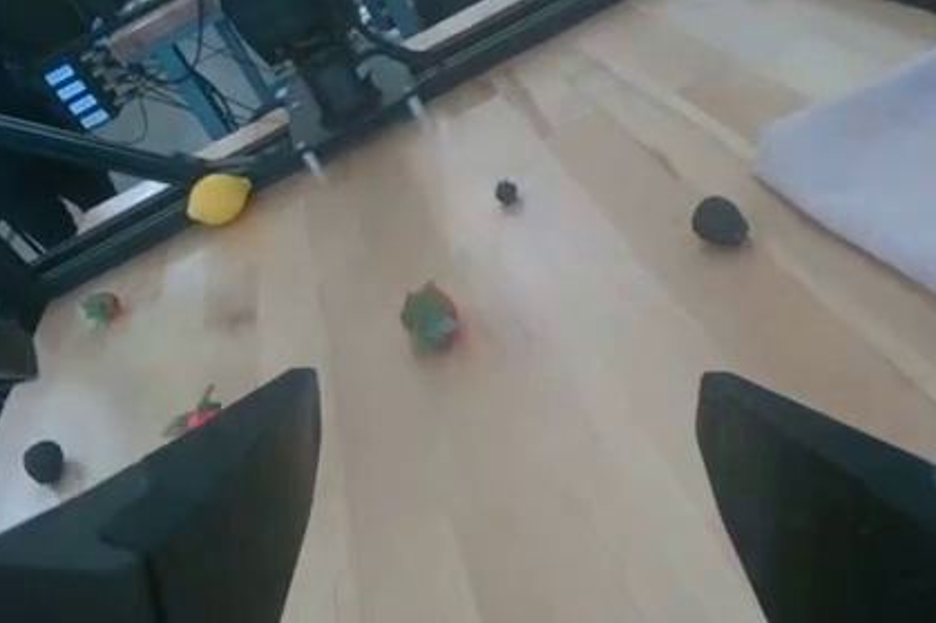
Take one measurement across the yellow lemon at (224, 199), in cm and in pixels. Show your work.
Actual span ≈ 5.0 cm
Opposite edges: (188, 199), (246, 199)
Span in the image = 246 - 188 = 58 px
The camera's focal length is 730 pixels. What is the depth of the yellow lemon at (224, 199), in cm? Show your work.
Depth = focal length × actual span / span in the image = 730 × 5.0 / 58 = 62.9 cm
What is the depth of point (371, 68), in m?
0.709
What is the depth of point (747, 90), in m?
0.479
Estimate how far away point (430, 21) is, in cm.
243.7
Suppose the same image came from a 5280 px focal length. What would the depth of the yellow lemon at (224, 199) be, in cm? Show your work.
Depth = focal length × actual span / span in the image = 5280 × 5.0 / 58 = 455.2 cm
